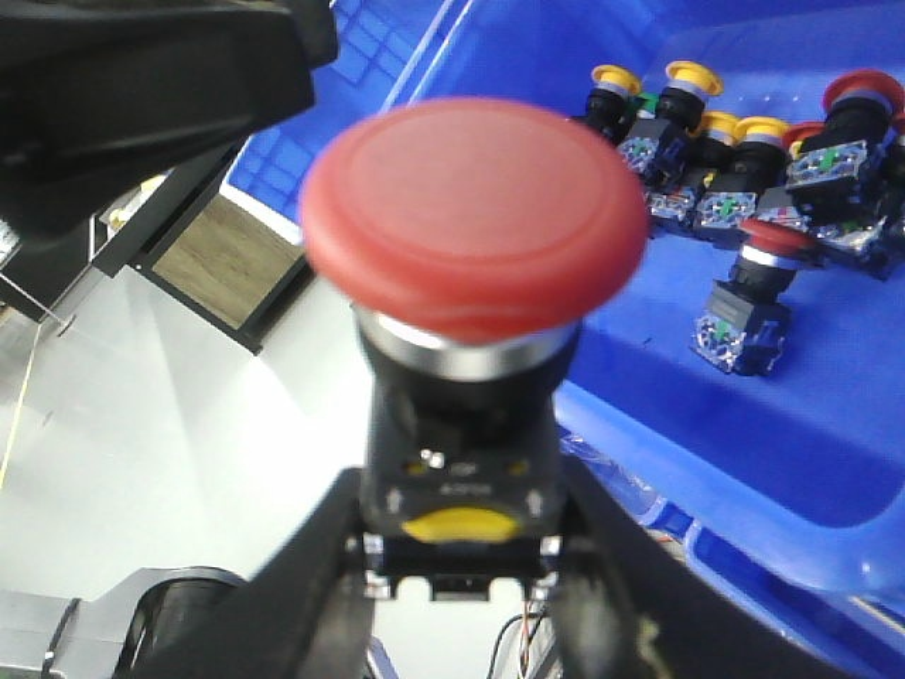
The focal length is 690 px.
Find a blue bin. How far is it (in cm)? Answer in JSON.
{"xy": [774, 473], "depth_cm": 35.0}
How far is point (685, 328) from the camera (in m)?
0.431
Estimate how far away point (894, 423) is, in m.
0.317
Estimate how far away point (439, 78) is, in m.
0.505
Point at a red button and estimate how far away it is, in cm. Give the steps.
Position in the image: (475, 219)
Edges: (308, 255), (637, 182)
Span in pixels = √((637 - 308)² + (255 - 182)²) = 337 px
Real span ≈ 3.8 cm
Depth = focal length · real span / span in pixels = 690 · 3.8 / 337 = 7.8 cm
